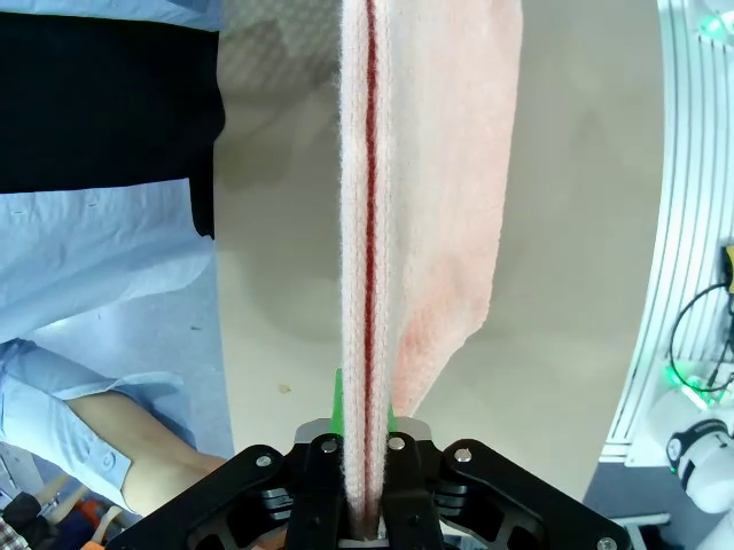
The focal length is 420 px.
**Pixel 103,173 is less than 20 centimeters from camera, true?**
Nope.

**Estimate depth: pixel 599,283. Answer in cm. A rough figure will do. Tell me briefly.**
It's roughly 47 centimeters from the lens.

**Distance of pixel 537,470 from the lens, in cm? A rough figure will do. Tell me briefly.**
About 56 centimeters.

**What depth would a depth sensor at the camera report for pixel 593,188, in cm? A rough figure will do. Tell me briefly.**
That's 45 centimeters.

